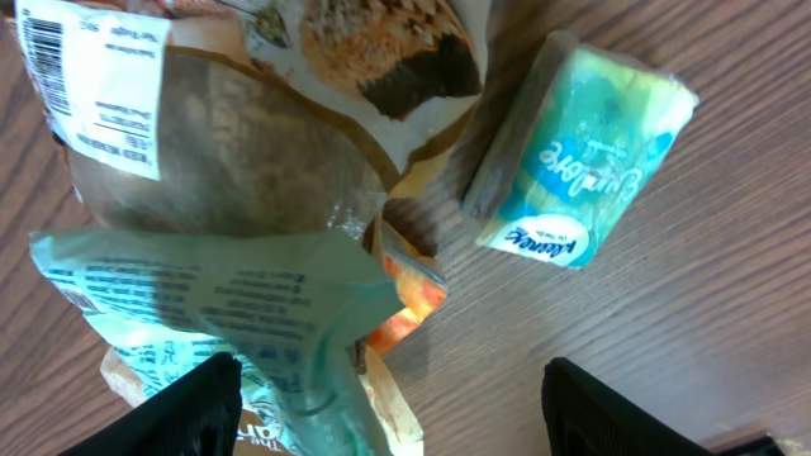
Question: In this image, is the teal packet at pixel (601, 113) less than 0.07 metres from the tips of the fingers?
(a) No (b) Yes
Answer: (a) No

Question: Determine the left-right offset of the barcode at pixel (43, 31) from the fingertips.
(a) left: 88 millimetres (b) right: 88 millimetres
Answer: (a) left: 88 millimetres

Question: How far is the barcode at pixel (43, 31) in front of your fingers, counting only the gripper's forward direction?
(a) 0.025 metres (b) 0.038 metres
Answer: (b) 0.038 metres

